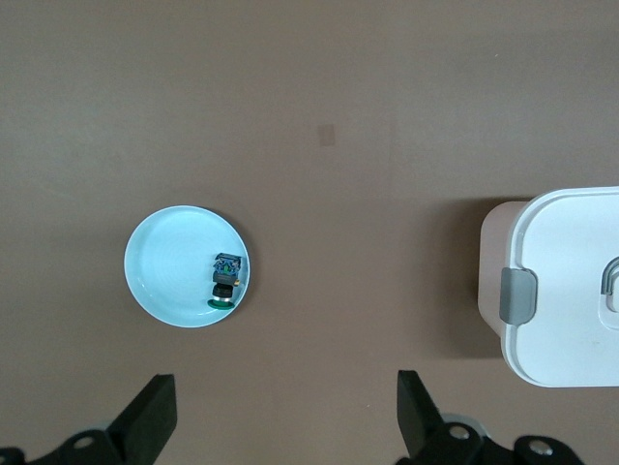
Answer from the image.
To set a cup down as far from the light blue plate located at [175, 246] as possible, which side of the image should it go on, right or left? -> Right
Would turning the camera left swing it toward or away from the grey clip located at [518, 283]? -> Away from
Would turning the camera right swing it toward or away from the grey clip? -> Toward
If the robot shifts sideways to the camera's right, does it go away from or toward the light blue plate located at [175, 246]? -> Away from
